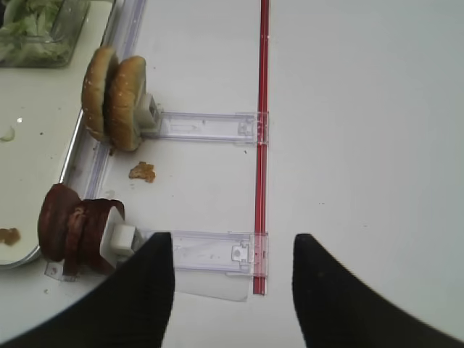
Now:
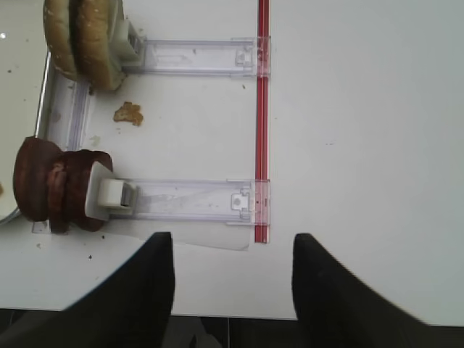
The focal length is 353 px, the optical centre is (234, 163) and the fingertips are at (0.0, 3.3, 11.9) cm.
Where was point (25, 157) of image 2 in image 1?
[51, 200]
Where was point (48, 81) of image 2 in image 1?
[76, 139]
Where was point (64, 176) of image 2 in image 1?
[84, 219]
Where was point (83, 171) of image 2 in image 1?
[101, 215]
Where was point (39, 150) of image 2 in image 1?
[63, 196]
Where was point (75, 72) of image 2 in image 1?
[102, 132]
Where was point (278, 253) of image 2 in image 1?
[275, 305]
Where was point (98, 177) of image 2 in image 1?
[113, 222]
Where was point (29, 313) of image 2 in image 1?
out of view
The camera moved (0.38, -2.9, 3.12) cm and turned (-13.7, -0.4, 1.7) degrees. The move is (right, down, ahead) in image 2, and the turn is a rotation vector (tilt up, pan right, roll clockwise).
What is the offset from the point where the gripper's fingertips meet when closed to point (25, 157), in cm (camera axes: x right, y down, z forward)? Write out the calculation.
In image 1: (51, 200)
Lens distortion: small
Corrected for the turn = (51, 200) rotated by (13.7, 0.4, -1.7) degrees = (54, 121)
Disparity in y = 121 - 157 = -36 px
Pixels from centre = 121 - 163 = -42 px
Depth = (focal length × move down - pixels from centre × move ahead) / disparity = (353 × (-2.9) - (-42) × 3.12) / (-36) = (-1023.7 - (-131.04)) / (-36) = -892.66 / (-36) = 24.8 cm
Right of the camera ≈ -14.5 cm
Down from the camera ≈ -0.4 cm
From the fingertips = (right, down, depth) - fingertips = (-14.5, -0.4, 24.8) - (0.0, 3.3, 11.9) = (-14.5, -3.7, 12.9) cm
If I closed now, would that point be between the fingertips? no
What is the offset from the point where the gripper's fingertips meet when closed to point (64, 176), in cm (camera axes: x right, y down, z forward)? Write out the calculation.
In image 1: (84, 219)
Lens distortion: small
Corrected for the turn = (84, 219) rotated by (13.7, 0.4, -1.7) degrees = (89, 138)
Disparity in y = 138 - 176 = -38 px
Pixels from centre = 138 - 163 = -25 px
Depth = (focal length × move down - pixels from centre × move ahead) / disparity = (353 × (-2.9) - (-25) × 3.12) / (-38) = (-1023.7 - (-78)) / (-38) = -945.7 / (-38) = 24.9 cm
Right of the camera = (x - centre x) × depth / focal length = (64 - 234) × 24.9 / 353 = -12.0 cm
Down from the camera = (y - centre y) × depth / focal length = (176 - 163) × 24.9 / 353 = 0.9 cm
From the fingertips = (right, down, depth) - fingertips = (-12.0, 0.9, 24.9) - (0.0, 3.3, 11.9) = (-12.0, -2.4, 13.0) cm
If I closed now, would that point be between the fingertips? no
